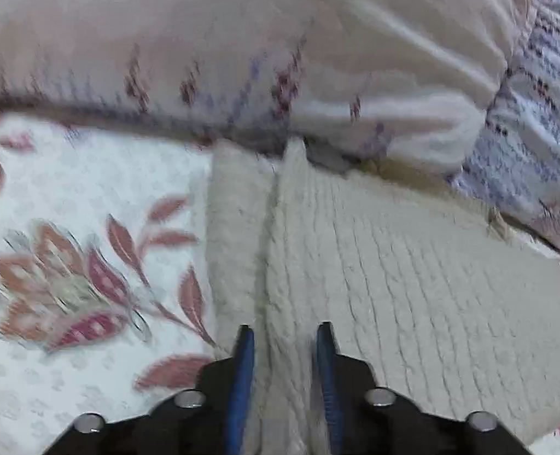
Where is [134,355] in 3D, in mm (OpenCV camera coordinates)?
(-62, 53, 125)

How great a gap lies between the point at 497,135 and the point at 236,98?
302mm

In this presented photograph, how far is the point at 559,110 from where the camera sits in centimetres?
29.0

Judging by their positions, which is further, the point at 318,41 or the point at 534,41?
the point at 534,41

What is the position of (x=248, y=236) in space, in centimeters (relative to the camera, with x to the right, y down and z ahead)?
(-1.6, 0.4, 16.8)

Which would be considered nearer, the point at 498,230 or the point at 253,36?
the point at 253,36

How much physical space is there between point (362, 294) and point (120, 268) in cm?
12.3

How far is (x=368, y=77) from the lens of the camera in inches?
8.66

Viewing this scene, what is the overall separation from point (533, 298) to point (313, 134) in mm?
251

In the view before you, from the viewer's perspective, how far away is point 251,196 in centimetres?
18.6

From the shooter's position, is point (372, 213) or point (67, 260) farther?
point (372, 213)

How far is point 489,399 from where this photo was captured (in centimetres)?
14.4

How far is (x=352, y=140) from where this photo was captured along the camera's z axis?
261 millimetres

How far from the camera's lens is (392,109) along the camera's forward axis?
24.0 centimetres

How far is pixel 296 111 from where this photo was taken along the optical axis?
0.23 metres

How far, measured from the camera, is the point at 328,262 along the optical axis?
176 millimetres

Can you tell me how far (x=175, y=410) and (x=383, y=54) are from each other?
237 millimetres

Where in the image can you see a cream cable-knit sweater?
(398,288)

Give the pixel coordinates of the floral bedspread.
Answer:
[15, 276]
